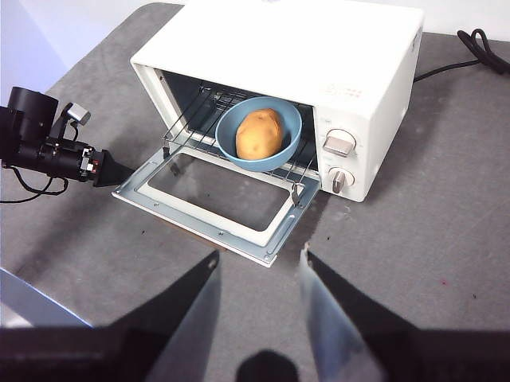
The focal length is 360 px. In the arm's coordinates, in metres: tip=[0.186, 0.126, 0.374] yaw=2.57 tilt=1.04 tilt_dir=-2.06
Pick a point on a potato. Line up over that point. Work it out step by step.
Potato: at (259, 135)
Where the gripper would land: below the image
Offset right in the image ~ -0.031 m
Offset up in the image ~ 0.290 m
Image right, in the arm's axes = (cos(yaw), sin(yaw)) = (cos(2.57), sin(2.57)) = (-0.841, 0.541)
Image up, in the arm's axes = (-sin(yaw), cos(yaw)) = (-0.541, -0.841)
Move = offset right * image right + offset up * image up = -0.031 * (-0.841, 0.541) + 0.290 * (-0.541, -0.841) = (-0.131, -0.261) m
Goal = tip + move = (0.186, 0.126) + (-0.131, -0.261) = (0.055, -0.135) m
Length of the move = sqrt((-0.131)**2 + (-0.261)**2) = 0.292 m
Lined up to begin with (within 0.02 m)? 0.292 >= 0.02, so no
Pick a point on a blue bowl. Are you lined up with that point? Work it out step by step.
Blue bowl: at (227, 126)
Where the gripper would land: below the image
Offset right in the image ~ -0.079 m
Offset up in the image ~ 0.326 m
Image right, in the arm's axes = (cos(yaw), sin(yaw)) = (cos(2.57), sin(2.57)) = (-0.841, 0.541)
Image up, in the arm's axes = (-sin(yaw), cos(yaw)) = (-0.541, -0.841)
Move = offset right * image right + offset up * image up = -0.079 * (-0.841, 0.541) + 0.326 * (-0.541, -0.841) = (-0.110, -0.317) m
Goal = tip + move = (0.186, 0.126) + (-0.110, -0.317) = (0.076, -0.191) m
Length of the move = sqrt((-0.110)**2 + (-0.317)**2) = 0.336 m
Lined up (within 0.02 m)? 0.336 >= 0.02, so no
